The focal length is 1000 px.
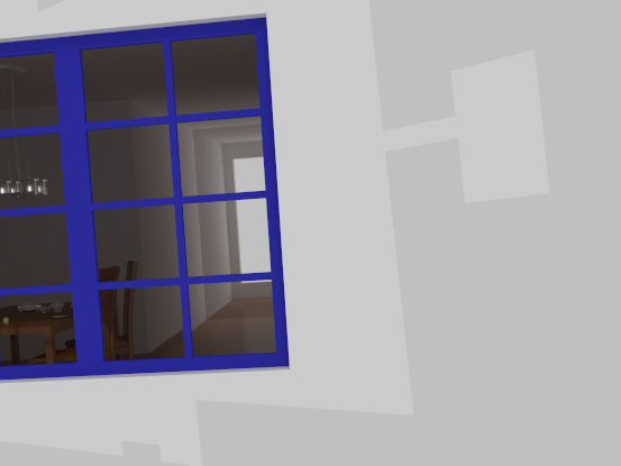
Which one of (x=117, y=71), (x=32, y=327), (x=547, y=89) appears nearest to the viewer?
(x=547, y=89)

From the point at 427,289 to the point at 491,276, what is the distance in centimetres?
25

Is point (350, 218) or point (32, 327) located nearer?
point (350, 218)

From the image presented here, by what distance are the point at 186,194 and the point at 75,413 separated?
322 inches

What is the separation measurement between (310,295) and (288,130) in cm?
67

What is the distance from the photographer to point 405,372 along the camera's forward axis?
4.01 meters

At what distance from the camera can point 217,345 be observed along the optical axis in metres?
10.4

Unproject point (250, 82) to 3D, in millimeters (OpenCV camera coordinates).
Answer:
(-524, -1318, 8769)

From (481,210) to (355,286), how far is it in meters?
0.57

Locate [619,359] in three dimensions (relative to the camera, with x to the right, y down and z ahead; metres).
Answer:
(1.19, 0.49, 3.97)

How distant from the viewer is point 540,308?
3.98m

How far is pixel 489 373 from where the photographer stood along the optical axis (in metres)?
4.00

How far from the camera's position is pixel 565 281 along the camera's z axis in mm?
3973

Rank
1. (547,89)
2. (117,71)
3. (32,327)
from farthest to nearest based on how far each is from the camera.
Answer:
(117,71) → (32,327) → (547,89)

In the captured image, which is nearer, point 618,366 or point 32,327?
point 618,366

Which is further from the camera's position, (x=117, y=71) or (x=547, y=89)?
(x=117, y=71)

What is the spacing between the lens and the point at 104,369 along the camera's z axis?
414 centimetres

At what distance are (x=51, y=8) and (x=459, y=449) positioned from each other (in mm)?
2430

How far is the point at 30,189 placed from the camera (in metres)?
6.82

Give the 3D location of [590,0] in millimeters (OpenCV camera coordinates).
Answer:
(1057, -882, 3942)

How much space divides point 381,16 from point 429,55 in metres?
0.24

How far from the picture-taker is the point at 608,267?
3.97 m

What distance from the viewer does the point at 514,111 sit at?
3.96 metres
